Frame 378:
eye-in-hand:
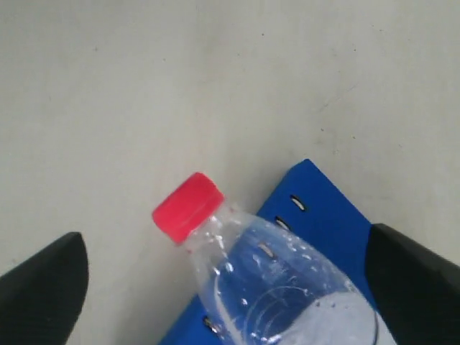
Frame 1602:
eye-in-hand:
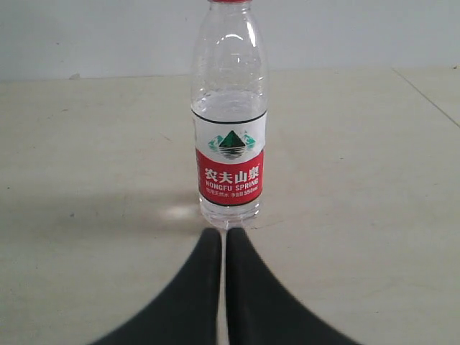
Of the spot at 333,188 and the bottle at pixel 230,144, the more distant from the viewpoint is the spot at 333,188.
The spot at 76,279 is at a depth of 309 mm.
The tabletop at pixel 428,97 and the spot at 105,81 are 552 mm apart.
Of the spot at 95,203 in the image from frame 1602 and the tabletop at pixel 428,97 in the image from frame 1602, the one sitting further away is the tabletop at pixel 428,97 in the image from frame 1602.
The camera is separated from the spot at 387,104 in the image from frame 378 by 325 mm.
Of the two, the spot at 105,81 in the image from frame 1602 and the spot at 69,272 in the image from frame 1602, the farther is the spot at 105,81 in the image from frame 1602.
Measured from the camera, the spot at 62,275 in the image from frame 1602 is 312 mm away.
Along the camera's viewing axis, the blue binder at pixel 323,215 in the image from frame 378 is 234 mm out.
